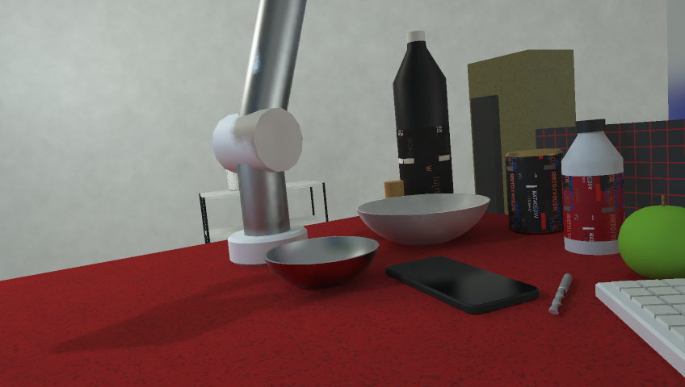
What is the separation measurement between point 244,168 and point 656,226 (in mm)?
452

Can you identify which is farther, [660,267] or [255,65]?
[255,65]

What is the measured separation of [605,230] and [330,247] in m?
0.304

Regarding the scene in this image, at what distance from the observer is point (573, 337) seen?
1.145 ft

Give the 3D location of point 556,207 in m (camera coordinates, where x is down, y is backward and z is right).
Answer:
(0.019, -0.654, 0.280)

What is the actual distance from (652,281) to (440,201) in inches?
15.43

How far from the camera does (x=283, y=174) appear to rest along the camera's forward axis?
660 mm

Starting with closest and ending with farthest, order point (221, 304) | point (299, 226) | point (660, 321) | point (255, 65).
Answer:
point (660, 321) < point (221, 304) < point (255, 65) < point (299, 226)

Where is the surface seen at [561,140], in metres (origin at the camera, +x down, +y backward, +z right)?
(-0.119, -1.122, 0.492)

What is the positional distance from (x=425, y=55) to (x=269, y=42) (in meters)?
0.276

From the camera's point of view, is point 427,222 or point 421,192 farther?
point 421,192

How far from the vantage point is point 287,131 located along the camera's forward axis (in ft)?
2.104

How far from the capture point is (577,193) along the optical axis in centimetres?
54.7

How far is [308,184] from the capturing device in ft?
7.303

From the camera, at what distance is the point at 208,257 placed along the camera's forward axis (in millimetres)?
708

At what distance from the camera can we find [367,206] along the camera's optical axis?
2.449ft

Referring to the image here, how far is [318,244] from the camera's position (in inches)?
23.36
